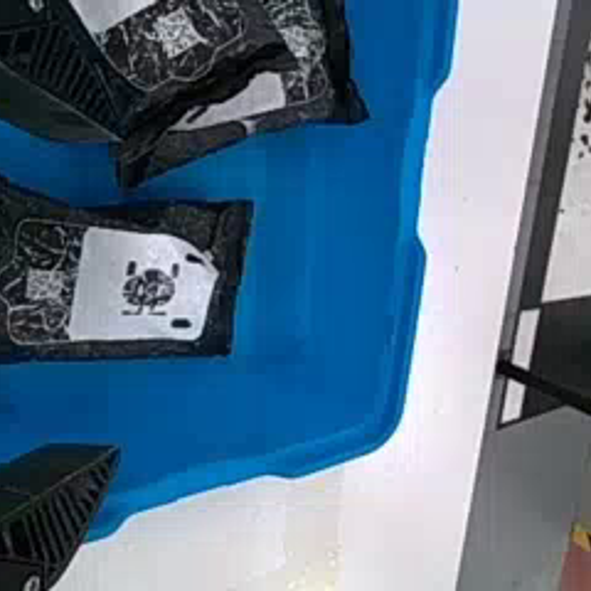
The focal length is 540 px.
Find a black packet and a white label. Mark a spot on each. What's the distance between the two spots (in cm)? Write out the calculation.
Black packet: pixel (92, 284), depth: about 23.4 cm
White label: pixel (146, 277), depth: about 24.6 cm
Difference in the image plane: about 2.0 cm
Depth difference = 24.6 - 23.4 = 1.2 cm
Distance = sqrt(difference in the image plane^2 + depth difference^2) = sqrt(2.0^2 + 1.2^2) = 2.3 cm
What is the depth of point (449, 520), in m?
0.499
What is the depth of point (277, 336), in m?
0.339
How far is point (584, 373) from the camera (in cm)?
211.2
